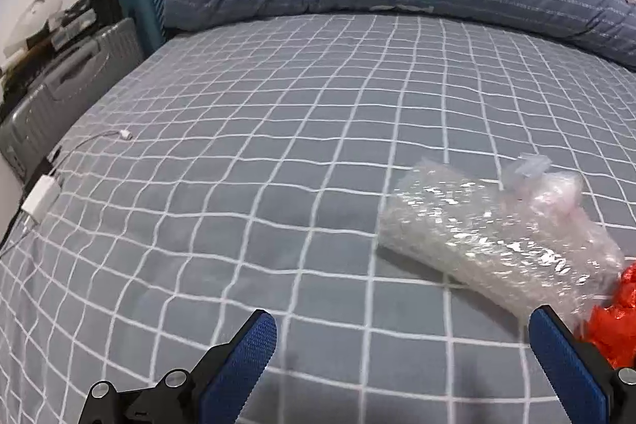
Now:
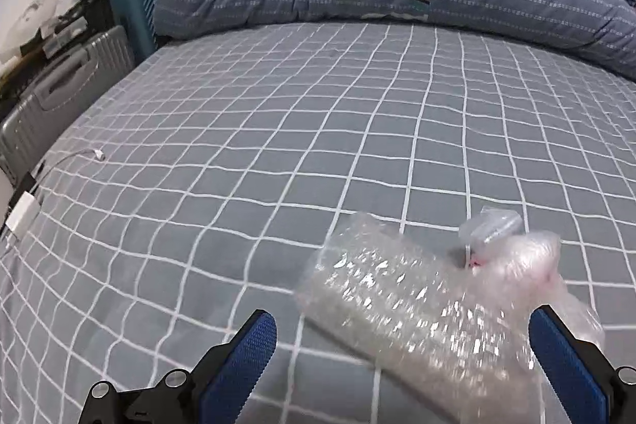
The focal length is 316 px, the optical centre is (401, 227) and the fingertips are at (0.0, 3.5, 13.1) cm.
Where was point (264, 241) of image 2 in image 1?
[327, 191]
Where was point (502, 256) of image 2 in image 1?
[541, 186]
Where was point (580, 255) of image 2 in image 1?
[592, 202]
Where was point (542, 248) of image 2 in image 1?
[571, 181]
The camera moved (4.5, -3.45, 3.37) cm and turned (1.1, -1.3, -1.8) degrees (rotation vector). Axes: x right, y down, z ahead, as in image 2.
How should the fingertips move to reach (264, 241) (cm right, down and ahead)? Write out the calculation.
Same point in image 1: (327, 191)
Lens distortion: too large to triangulate
Depth by eye ≈ 21.0 cm
Right of the camera ≈ -9.7 cm
Down from the camera ≈ 0.9 cm
From the fingertips = (right, down, depth) − fingertips = (-9.7, 0.9, 21.0) − (0.0, 3.5, 13.1) = (-9.7, -2.6, 7.9) cm
Between the fingers? no
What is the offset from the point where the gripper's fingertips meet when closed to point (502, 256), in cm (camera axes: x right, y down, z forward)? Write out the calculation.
Same point in image 1: (541, 186)
Lens distortion: small
Without the rotation = (541, 186) rotated by (-1.1, 1.3, 1.8) degrees = (550, 196)
Shift in y = 196 − 256 = -60 px
Pixels from centre = 196 − 227 = -31 px
Depth = (focal length × move down − pixels from centre × move ahead) / shift = (316 × (-3.45) − (-31) × 3.37) / (-60) = (-1090.2 − (-104.47)) / (-60) = -985.73 / (-60) = 16.4 cm
Right of the camera ≈ 5.5 cm
Down from the camera ≈ 1.5 cm
From the fingertips = (right, down, depth) − fingertips = (5.5, 1.5, 16.4) − (0.0, 3.5, 13.1) = (5.5, -2.0, 3.3) cm
Between the fingers? no
